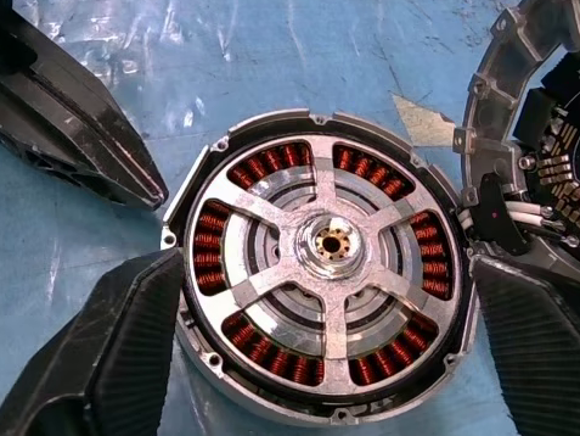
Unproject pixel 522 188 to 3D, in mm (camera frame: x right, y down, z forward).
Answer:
(64, -8, 135)

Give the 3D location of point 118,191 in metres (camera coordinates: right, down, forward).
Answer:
(-0.053, -0.008, 0.146)

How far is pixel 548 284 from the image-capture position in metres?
0.08

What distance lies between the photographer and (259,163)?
0.15 m

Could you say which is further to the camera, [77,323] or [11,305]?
[11,305]

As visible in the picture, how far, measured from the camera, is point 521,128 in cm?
13.2

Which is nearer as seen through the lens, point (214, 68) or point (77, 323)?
point (77, 323)

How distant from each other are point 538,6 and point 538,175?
0.04 m

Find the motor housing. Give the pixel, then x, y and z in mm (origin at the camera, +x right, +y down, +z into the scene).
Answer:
(320, 267), at (9, 15, 141)

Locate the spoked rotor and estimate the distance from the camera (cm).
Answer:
[327,244], 14.5 cm

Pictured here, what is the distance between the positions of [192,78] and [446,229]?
0.12m

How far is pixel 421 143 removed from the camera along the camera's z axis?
209 millimetres

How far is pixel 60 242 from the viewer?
0.509 ft

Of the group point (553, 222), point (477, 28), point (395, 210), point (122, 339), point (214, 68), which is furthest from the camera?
point (477, 28)

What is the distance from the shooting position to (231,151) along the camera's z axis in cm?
15.1

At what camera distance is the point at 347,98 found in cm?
21.2

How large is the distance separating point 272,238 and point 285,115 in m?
0.04

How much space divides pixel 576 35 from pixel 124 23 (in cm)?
16.9

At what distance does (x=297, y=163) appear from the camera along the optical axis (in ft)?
0.51
